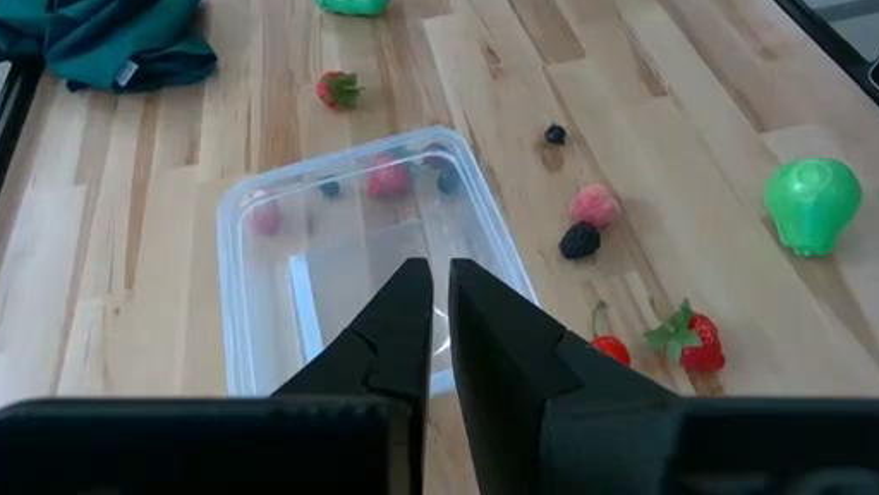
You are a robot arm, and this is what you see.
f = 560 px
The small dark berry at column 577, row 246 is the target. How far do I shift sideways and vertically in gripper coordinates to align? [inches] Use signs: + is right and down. [+4.4, +4.2]
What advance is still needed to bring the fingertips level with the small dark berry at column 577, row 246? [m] 0.243
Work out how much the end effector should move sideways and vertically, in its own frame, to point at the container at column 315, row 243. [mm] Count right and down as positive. [-74, +127]
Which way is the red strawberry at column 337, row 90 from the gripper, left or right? left
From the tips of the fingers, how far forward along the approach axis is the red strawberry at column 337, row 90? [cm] 39.9
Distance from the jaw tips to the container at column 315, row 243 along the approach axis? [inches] 11.3
